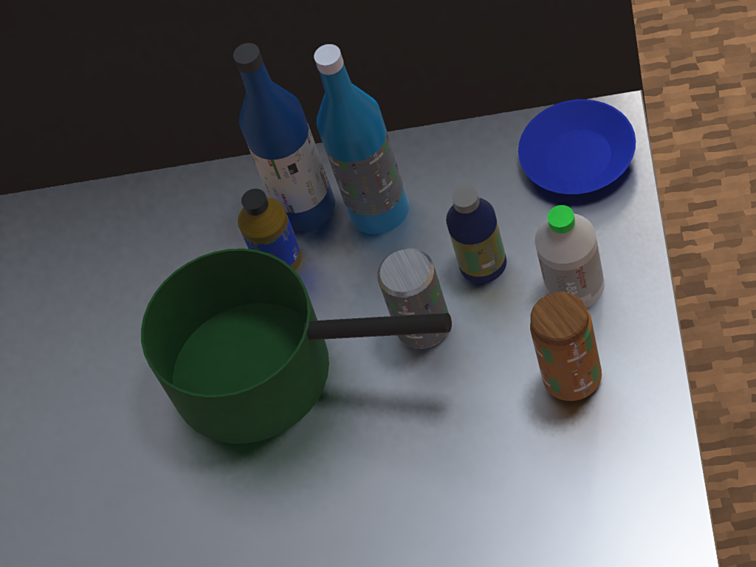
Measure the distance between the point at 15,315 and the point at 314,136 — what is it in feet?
2.447

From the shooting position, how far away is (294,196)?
2.403 metres

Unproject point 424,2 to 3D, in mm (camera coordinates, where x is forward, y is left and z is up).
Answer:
(2838, -66, 401)

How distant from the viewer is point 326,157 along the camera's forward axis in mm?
2520

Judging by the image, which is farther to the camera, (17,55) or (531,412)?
(17,55)

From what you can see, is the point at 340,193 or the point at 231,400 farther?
the point at 340,193

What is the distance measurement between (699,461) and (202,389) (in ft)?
1.944

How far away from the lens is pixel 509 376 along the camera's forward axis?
2.293m

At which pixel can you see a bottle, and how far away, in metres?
[359,149], 2.299 metres

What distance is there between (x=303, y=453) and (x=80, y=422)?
28.4 cm

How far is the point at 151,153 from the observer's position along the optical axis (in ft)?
10.145

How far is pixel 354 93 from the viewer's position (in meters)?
2.264

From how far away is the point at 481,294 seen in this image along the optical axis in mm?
2362

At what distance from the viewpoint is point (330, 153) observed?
2.324 m

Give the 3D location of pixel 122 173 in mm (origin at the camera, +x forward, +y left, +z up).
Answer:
(3130, 403, 174)

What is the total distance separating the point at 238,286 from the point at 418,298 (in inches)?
10.01

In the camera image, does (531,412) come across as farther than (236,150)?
No

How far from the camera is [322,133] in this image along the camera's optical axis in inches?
90.51
